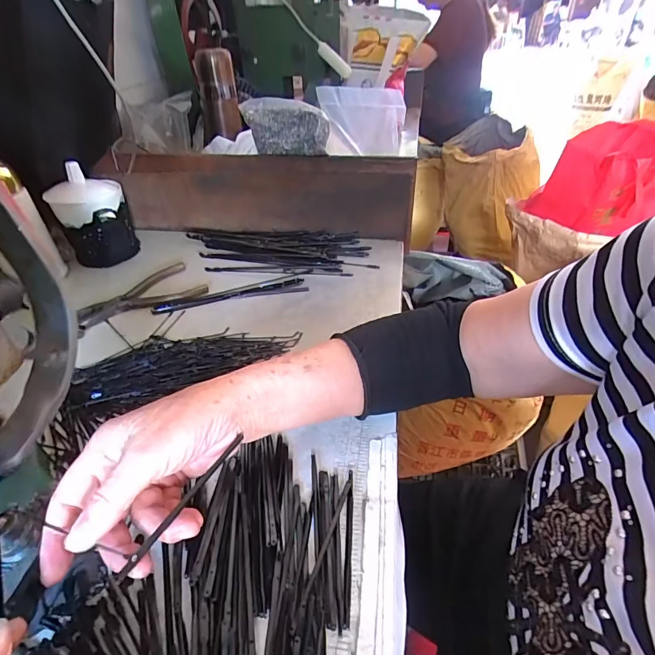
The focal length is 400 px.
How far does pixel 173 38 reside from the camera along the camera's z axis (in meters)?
0.773

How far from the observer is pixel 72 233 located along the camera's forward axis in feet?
1.766

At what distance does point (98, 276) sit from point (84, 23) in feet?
0.962

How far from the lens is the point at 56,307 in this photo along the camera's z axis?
0.821 feet

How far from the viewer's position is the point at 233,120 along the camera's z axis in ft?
2.223

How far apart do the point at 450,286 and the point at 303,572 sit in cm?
75.6

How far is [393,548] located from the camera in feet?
0.862

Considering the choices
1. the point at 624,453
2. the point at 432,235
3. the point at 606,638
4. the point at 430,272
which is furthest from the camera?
the point at 432,235

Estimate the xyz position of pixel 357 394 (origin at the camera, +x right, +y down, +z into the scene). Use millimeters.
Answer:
(23, 52, 309)

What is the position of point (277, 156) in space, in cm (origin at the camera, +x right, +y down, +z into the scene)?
(-7.2, -24.6, 57.5)

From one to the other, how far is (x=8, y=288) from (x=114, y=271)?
38.0 centimetres

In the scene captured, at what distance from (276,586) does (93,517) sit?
114 mm

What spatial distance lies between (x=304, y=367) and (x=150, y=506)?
0.130 meters

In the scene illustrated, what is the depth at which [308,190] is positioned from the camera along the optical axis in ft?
1.937

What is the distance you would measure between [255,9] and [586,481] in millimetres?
1031

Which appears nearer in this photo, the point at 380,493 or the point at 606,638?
the point at 606,638

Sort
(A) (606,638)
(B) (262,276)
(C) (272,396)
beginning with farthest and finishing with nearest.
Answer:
(B) (262,276)
(C) (272,396)
(A) (606,638)

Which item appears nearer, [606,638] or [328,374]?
[606,638]

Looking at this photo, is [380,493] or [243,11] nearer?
[380,493]

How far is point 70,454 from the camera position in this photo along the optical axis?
0.329 m

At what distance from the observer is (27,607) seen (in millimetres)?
237

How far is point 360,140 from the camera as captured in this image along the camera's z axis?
615 mm

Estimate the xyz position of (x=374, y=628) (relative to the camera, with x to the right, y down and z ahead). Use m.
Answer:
(0.026, 0.170, 0.226)
